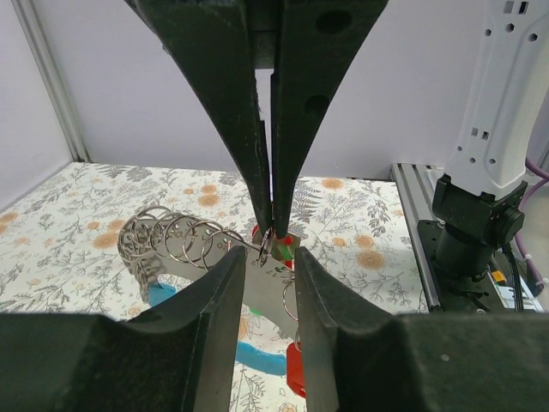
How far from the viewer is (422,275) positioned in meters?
0.45

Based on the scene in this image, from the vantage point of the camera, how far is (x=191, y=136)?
752 mm

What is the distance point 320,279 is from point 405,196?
0.56m

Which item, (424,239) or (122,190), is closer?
(424,239)

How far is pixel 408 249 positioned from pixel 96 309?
0.43 metres

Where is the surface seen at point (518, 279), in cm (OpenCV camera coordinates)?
(29.7, 8.5, 40.5)

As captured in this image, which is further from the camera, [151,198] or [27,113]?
[27,113]

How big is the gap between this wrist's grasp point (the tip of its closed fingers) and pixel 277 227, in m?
0.01

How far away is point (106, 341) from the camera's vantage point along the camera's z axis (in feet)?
0.11

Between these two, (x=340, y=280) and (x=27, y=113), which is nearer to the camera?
(x=340, y=280)

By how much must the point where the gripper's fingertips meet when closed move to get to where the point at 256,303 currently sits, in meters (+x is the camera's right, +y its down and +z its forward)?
(-0.007, 0.031, 0.029)

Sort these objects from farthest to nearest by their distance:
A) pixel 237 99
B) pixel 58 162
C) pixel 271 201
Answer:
pixel 58 162, pixel 271 201, pixel 237 99

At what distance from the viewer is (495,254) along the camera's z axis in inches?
19.00

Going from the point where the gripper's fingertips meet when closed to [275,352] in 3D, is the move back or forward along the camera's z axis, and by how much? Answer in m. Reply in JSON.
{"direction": "forward", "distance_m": 0.215}

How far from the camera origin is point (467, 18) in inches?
21.97

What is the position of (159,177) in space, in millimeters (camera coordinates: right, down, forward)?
(-241, -68, 689)

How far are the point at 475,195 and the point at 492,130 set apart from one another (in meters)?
0.07

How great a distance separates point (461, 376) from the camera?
0.101 ft

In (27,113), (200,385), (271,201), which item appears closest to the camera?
(200,385)

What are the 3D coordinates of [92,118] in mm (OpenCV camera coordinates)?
(-426, -211, 764)

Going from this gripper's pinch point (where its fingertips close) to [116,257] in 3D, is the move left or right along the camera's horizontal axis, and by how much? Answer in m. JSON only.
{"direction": "left", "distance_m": 0.234}

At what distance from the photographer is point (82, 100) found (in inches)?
29.20

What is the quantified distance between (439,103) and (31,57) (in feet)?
2.69

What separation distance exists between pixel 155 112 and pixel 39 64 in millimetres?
246

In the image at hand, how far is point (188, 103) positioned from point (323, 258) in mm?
456

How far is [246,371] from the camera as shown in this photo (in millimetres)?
343

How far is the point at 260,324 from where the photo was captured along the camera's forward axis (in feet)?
1.28
